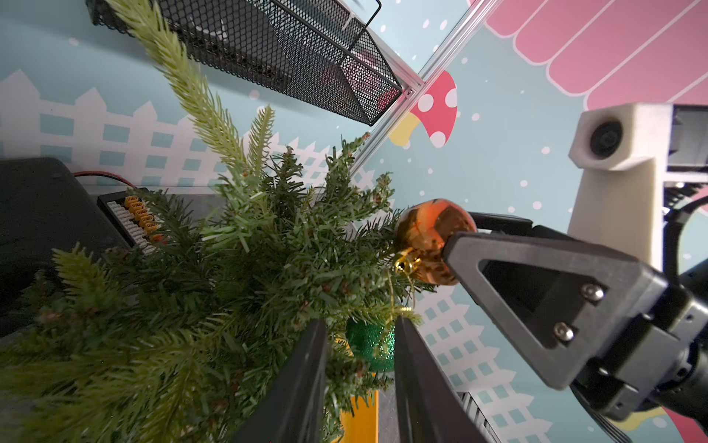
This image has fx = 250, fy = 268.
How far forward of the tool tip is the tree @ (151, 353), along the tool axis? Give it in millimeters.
18

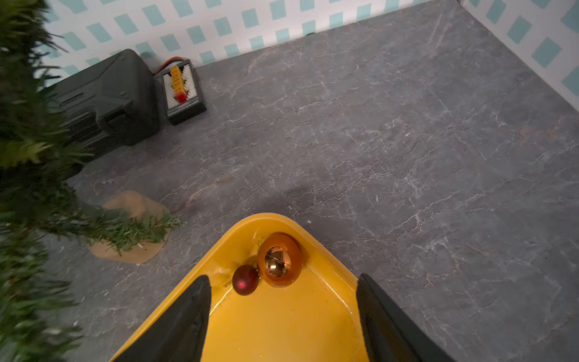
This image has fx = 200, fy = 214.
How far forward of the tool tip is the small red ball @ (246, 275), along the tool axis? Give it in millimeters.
83

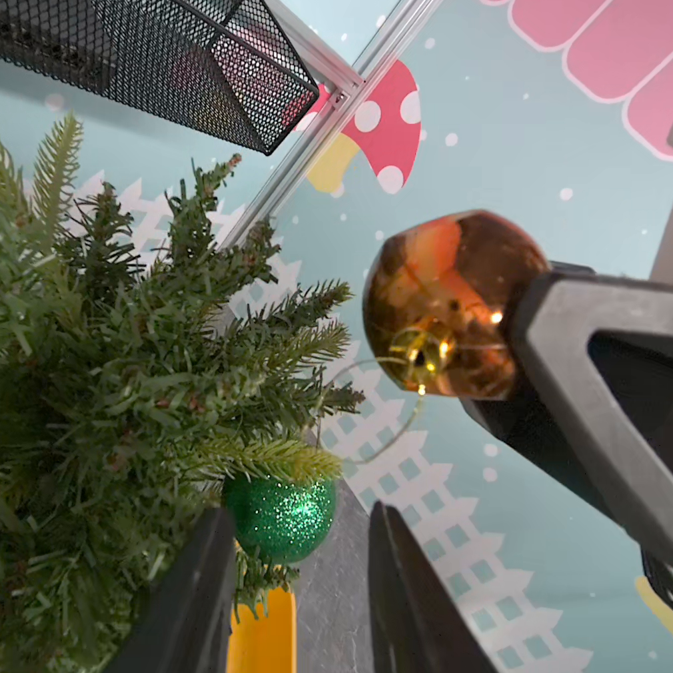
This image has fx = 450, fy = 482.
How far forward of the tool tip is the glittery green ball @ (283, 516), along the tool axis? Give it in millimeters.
79

